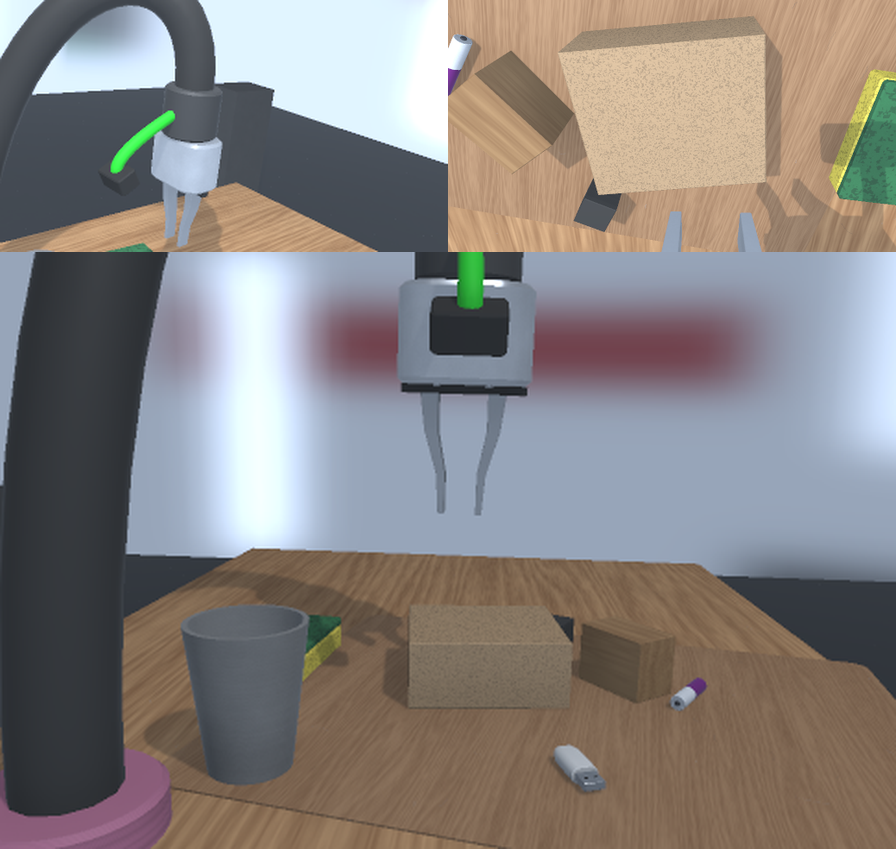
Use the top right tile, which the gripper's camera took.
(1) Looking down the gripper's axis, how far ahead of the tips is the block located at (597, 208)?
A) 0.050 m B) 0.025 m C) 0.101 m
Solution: C
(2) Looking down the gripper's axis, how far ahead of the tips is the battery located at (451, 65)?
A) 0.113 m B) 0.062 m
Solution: A
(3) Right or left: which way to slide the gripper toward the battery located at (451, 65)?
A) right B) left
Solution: B
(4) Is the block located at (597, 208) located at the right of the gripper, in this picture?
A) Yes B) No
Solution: B
